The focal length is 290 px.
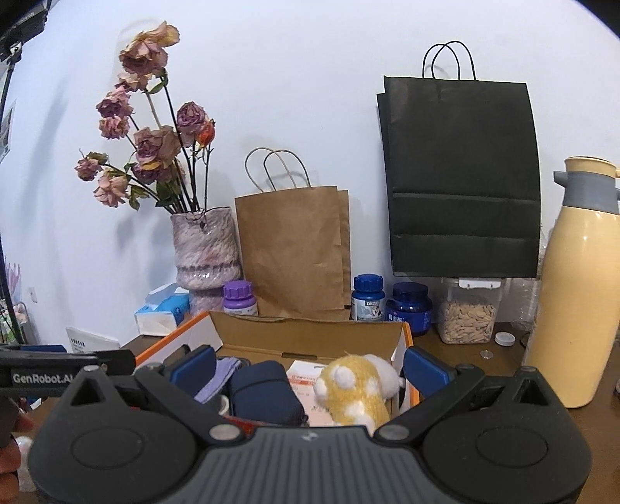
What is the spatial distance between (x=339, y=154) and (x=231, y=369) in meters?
0.417

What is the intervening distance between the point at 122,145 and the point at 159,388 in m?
0.831

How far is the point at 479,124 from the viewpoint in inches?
13.34

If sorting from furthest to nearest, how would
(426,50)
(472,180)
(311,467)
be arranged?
(426,50), (472,180), (311,467)

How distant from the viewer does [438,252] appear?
1.323 feet

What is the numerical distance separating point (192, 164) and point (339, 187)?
0.274m

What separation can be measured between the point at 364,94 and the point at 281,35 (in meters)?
0.237

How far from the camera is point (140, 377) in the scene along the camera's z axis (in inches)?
2.92

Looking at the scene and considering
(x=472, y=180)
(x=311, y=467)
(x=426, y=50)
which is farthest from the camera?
(x=426, y=50)

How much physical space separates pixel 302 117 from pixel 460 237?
1.212ft

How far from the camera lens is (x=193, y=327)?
0.425m

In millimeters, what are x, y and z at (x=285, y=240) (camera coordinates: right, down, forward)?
(-44, -70, 500)

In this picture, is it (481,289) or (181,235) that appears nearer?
(481,289)

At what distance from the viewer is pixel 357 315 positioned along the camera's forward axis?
1.691 feet

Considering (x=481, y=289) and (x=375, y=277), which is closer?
(x=481, y=289)

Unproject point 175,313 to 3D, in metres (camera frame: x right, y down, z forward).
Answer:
(-0.269, 0.065, 0.524)

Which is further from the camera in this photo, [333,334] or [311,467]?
[333,334]

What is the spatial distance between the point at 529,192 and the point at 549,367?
260 millimetres

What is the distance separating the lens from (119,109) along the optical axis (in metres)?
0.332

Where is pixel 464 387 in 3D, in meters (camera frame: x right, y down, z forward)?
(0.045, 0.032, 0.072)

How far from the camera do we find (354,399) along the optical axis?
24.7cm

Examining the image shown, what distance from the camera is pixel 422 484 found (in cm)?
3.9

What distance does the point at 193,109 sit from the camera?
14.30 inches
